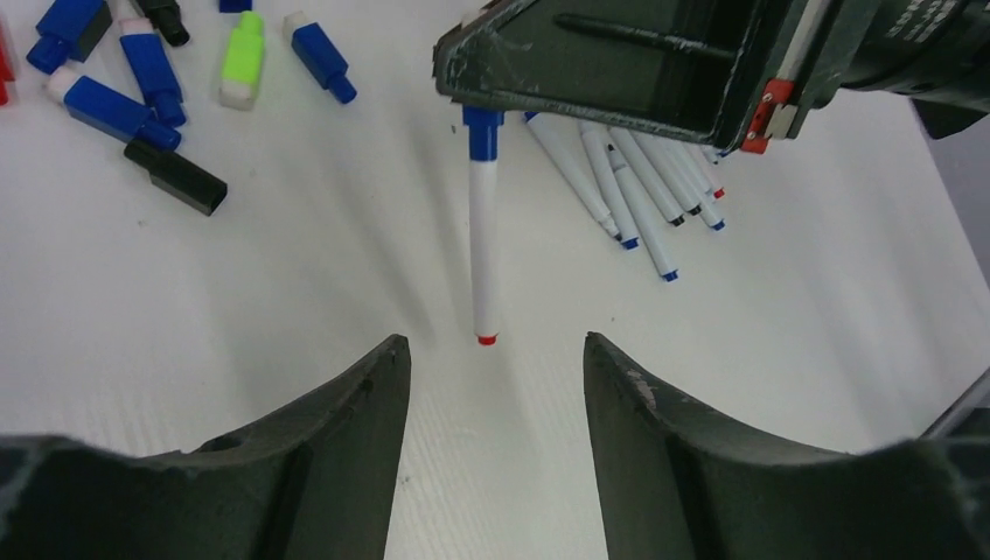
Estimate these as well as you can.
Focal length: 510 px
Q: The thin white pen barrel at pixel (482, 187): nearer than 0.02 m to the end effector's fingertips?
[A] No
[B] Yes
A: [A] No
